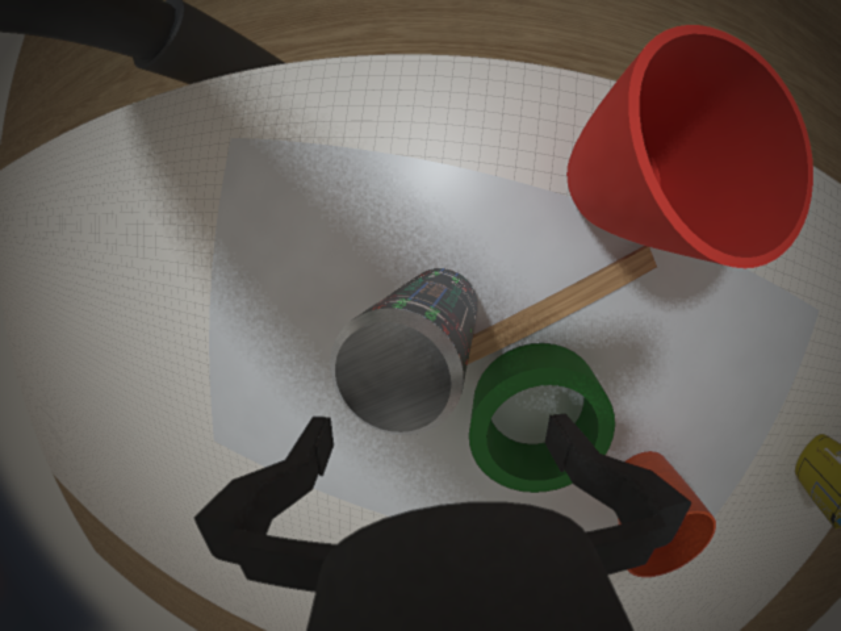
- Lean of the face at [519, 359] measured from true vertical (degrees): 0 deg
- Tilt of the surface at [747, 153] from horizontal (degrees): 89 deg
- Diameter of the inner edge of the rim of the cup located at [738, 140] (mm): 83 millimetres
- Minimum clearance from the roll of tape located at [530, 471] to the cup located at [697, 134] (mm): 84 millimetres
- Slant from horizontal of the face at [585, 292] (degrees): 0 deg
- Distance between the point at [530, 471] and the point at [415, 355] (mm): 169 millimetres
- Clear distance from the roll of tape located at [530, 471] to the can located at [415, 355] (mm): 31 millimetres
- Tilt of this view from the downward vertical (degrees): 18 deg
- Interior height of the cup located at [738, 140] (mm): 137 millimetres
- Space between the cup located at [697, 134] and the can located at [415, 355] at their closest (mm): 84 millimetres
